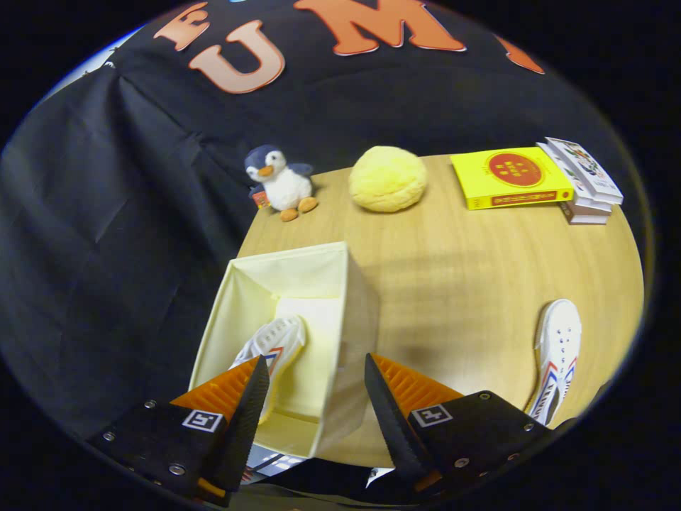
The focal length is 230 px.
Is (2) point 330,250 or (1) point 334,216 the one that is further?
(1) point 334,216

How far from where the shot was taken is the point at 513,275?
0.989ft

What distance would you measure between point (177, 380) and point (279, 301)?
0.72 meters

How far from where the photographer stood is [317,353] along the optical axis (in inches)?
12.98

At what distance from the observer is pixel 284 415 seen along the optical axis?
0.901 feet

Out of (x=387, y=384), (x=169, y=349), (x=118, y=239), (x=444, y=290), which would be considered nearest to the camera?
(x=387, y=384)

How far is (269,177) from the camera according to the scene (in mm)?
501

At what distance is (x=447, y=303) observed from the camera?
12.84 inches

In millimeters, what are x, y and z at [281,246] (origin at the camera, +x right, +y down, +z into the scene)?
(-142, -25, 547)

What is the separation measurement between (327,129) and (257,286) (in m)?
0.57

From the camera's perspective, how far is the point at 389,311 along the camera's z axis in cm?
35.3

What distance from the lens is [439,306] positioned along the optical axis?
328mm

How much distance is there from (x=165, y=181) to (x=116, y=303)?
547 mm

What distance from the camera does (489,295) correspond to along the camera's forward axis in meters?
0.30

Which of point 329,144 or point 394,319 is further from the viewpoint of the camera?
point 329,144

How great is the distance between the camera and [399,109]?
19.64 inches

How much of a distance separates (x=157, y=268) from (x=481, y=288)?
92.6cm

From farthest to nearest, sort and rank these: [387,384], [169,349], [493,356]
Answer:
[169,349], [493,356], [387,384]

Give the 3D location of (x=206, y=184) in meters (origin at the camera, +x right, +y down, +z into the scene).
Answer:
(-0.516, -0.332, 0.770)

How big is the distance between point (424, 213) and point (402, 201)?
0.191ft

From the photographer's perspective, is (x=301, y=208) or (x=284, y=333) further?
(x=301, y=208)

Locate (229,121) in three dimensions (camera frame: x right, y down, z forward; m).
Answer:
(-0.366, -0.550, 0.617)

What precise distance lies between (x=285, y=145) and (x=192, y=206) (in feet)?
1.49
